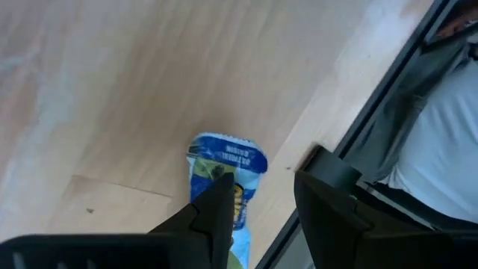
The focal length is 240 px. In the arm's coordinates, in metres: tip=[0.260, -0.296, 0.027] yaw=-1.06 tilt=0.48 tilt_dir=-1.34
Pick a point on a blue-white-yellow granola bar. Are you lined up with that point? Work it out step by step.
Blue-white-yellow granola bar: pixel (224, 159)
Where the gripper would land: (262, 178)
Offset right in the image ≈ -0.016 m
Offset up in the image ≈ 0.011 m
Image right, in the arm's axes = (cos(yaw), sin(yaw)) = (cos(-1.06), sin(-1.06)) = (0.489, -0.872)
Image up, in the arm's axes = (-sin(yaw), cos(yaw)) = (0.872, 0.489)
Move = offset right · image right + offset up · image up = -0.016 · (0.489, -0.872) + 0.011 · (0.872, 0.489) = (0.002, 0.019) m
Goal = tip + move = (0.260, -0.296) + (0.002, 0.019) = (0.262, -0.277) m
Length of the move = √(0.002² + 0.019²) = 0.019 m
Lined up (within 0.02 m)? 0.019 < 0.02, so yes
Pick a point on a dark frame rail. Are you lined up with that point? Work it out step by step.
Dark frame rail: pixel (388, 82)
Where the gripper would land: (262, 178)
Offset right in the image ≈ 0.102 m
Offset up in the image ≈ 0.027 m
Image right, in the arm's axes = (cos(yaw), sin(yaw)) = (cos(-1.06), sin(-1.06)) = (0.489, -0.872)
Image up, in the arm's axes = (-sin(yaw), cos(yaw)) = (0.872, 0.489)
Move = offset right · image right + offset up · image up = 0.102 · (0.489, -0.872) + 0.027 · (0.872, 0.489) = (0.073, -0.076) m
Goal = tip + move = (0.260, -0.296) + (0.073, -0.076) = (0.333, -0.372) m
Length of the move = √(0.073² + (-0.076)²) = 0.105 m
Lined up (within 0.02 m)? 0.105 ≥ 0.02, so no
